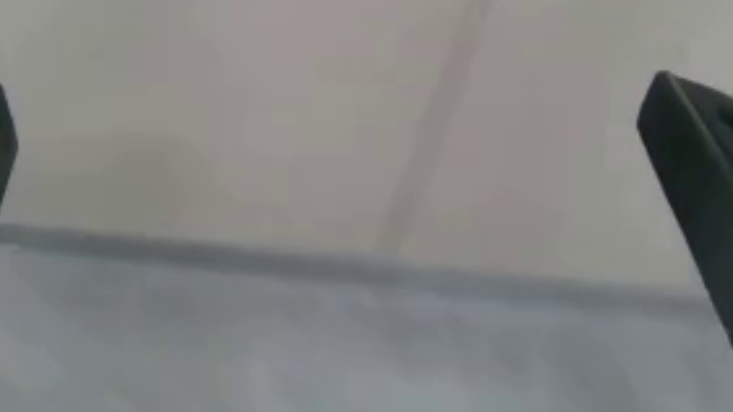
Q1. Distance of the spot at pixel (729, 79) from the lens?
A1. ~0.768 m.

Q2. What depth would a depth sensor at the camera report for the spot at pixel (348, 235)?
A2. ~0.888 m.

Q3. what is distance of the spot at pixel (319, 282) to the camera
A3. ~1.033 m.

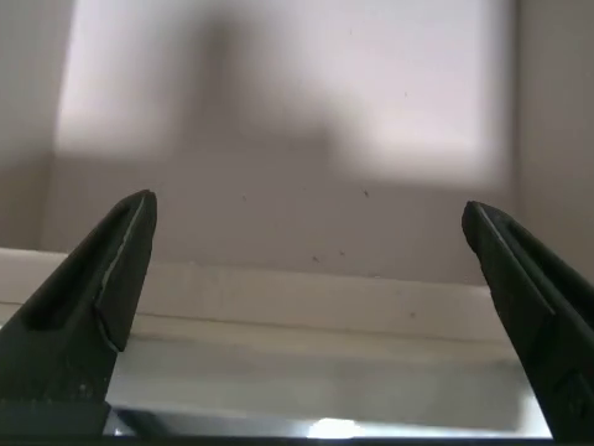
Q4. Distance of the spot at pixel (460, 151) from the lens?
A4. ~0.305 m.

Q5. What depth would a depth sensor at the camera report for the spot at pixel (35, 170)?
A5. ~0.270 m.

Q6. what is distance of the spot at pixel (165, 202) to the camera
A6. ~0.292 m.

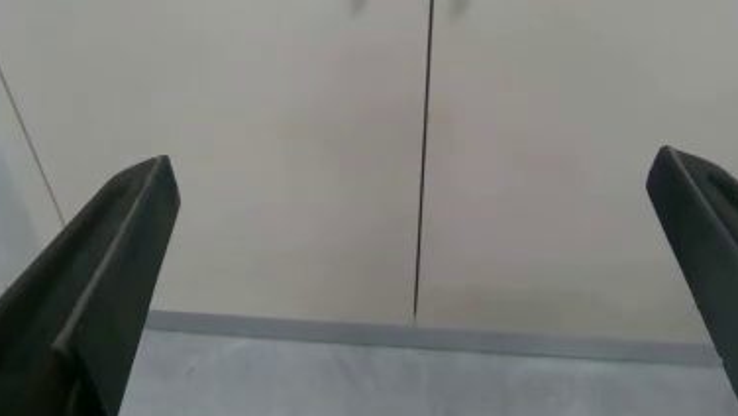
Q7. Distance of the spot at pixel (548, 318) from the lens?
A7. ~0.744 m.

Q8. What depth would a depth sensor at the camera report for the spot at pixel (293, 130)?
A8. ~0.602 m.

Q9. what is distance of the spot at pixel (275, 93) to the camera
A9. ~0.577 m.

